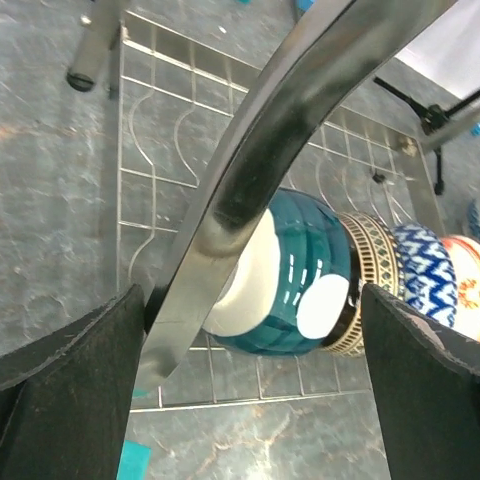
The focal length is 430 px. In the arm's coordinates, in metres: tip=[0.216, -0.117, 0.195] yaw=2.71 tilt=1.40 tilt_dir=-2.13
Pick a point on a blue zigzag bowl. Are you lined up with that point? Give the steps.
Blue zigzag bowl: pixel (428, 265)
Going straight down, the gripper lands at: (93, 377)
Error right in the image: about 0.191 m
Error up in the image: about 0.078 m
Image right, in the arm's axes = (cos(yaw), sin(yaw)) = (cos(2.71), sin(2.71)) = (-0.908, 0.418)
Image up, in the arm's axes = (-sin(yaw), cos(yaw)) = (-0.418, -0.908)
Move = error right * image right + error up * image up = 0.191 * (-0.908, 0.418) + 0.078 * (-0.418, -0.908) = (-0.206, 0.009) m
New position = tip + move = (0.216, -0.117) + (-0.206, 0.009) = (0.010, -0.108) m
Length of the move = sqrt((-0.206)^2 + 0.009^2) = 0.206 m
Lined up (within 0.02 m)? 0.206 >= 0.02, so no
